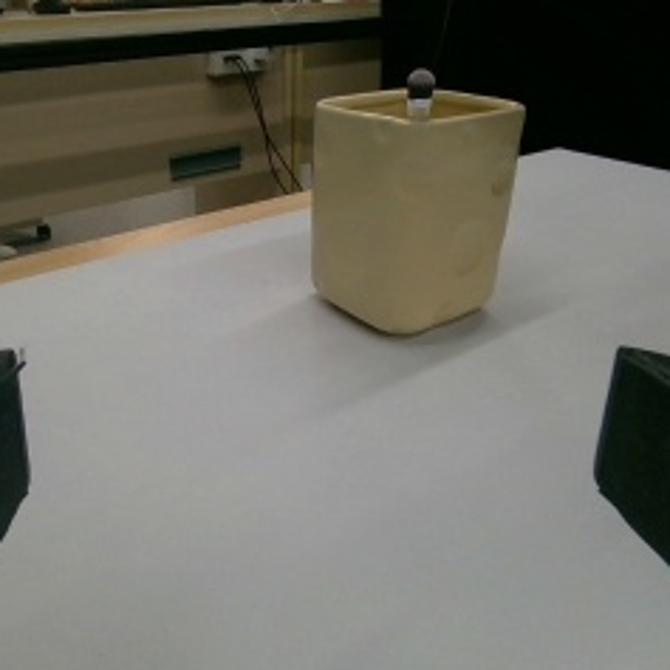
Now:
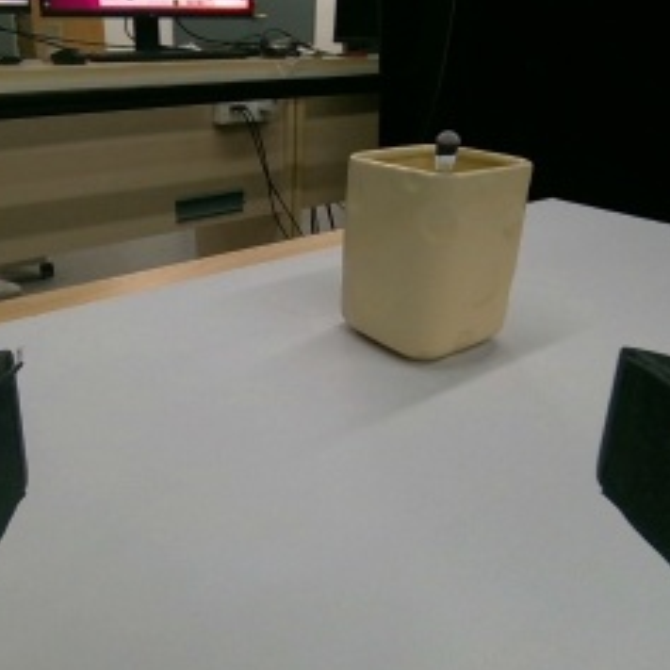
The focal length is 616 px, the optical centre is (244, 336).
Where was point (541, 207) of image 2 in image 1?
[542, 158]
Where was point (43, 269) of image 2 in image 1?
[40, 232]
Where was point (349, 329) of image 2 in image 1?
[321, 300]
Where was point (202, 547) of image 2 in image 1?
[125, 562]
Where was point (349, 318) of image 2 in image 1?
[320, 287]
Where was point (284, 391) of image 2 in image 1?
[241, 372]
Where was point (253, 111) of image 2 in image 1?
[247, 61]
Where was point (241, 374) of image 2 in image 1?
[197, 353]
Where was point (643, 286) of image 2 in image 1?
[651, 246]
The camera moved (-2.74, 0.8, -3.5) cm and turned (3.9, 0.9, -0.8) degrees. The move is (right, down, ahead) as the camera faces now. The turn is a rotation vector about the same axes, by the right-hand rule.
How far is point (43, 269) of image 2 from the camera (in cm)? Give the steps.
Match in image 1: (40, 232)
Lens distortion: small
Corrected for the turn = (40, 232) rotated by (-3.9, -0.9, 0.8) degrees = (32, 271)
Parallax in x = 32 - 43 = -11 px
Pixels from centre = 32 - 244 = -212 px
Depth = (focal length * move right - pixels from centre * move ahead) / parallax = (616 * (-2.74) - (-212) * (-3.5)) / (-11) = (-1687.84 - 742) / (-11) = -2429.84 / (-11) = 220.9 cm
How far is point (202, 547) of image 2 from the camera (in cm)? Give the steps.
Match in image 1: (125, 562)
Lens distortion: small
Corrected for the turn = (125, 562) rotated by (-3.9, -0.9, 0.8) degrees = (108, 610)
Parallax in x = 108 - 202 = -94 px
Pixels from centre = 108 - 244 = -136 px
Depth = (focal length * move right - pixels from centre * move ahead) / parallax = (616 * (-2.74) - (-136) * (-3.5)) / (-94) = (-1687.84 - 476) / (-94) = -2163.84 / (-94) = 23.0 cm
